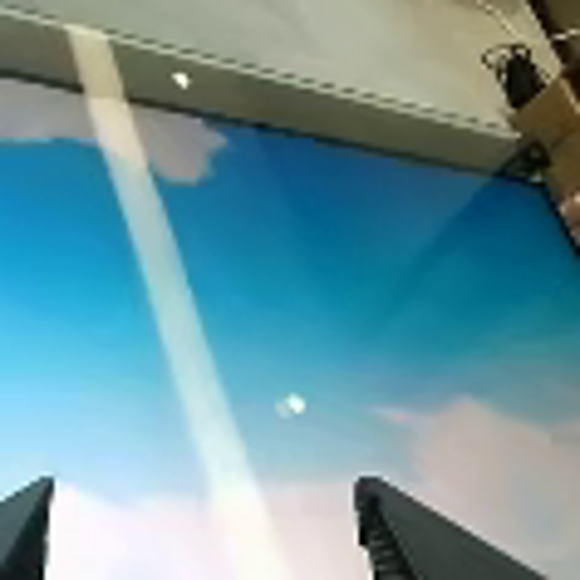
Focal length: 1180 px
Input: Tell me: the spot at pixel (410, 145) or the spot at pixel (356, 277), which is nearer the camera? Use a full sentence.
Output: In the depth comparison of the spot at pixel (410, 145) and the spot at pixel (356, 277), the closer one is the spot at pixel (356, 277).
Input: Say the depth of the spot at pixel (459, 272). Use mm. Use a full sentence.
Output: The z-distance from the camera to the spot at pixel (459, 272) is 1107 mm.
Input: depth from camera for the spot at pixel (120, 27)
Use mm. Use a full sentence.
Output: Measured from the camera, the spot at pixel (120, 27) is 999 mm away.
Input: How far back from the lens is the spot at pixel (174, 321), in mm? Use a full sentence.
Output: Judging by eye, the spot at pixel (174, 321) is 850 mm from the camera.
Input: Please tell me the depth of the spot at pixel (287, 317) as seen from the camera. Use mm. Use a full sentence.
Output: In this image, the depth of the spot at pixel (287, 317) is roughly 926 mm.
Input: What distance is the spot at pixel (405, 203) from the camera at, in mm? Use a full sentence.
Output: The estimated depth of the spot at pixel (405, 203) from the camera is 1117 mm.
